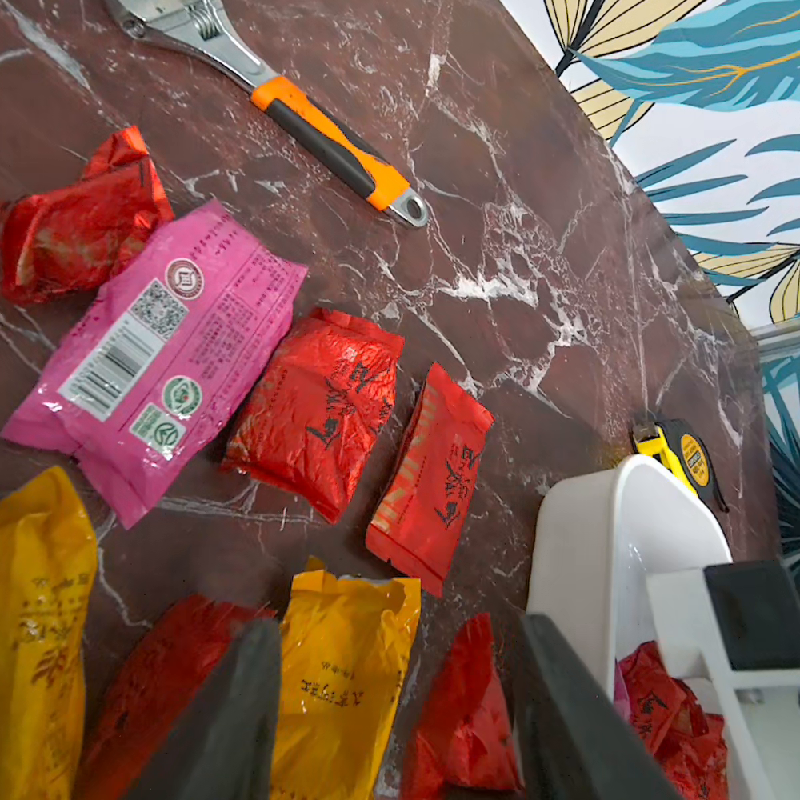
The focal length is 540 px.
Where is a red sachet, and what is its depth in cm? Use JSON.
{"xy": [325, 394], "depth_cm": 22.9}
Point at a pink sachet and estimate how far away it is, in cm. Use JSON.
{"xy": [149, 378], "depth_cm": 18.8}
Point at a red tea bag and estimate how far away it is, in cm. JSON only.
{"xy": [421, 514], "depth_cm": 27.5}
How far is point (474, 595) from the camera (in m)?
0.30
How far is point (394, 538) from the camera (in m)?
0.27
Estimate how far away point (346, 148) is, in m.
0.30
